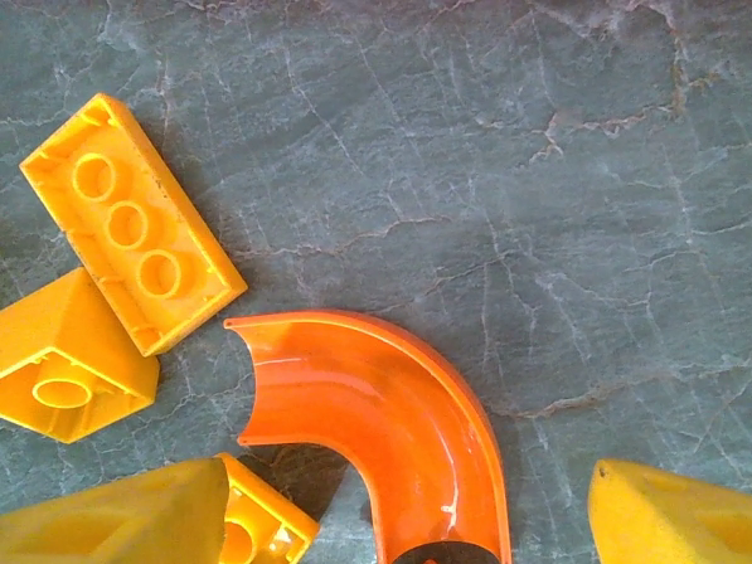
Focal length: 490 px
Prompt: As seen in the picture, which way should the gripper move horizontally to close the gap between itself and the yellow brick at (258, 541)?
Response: left

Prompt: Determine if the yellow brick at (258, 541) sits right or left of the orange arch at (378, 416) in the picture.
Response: left

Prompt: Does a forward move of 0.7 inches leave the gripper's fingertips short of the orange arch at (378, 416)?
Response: yes

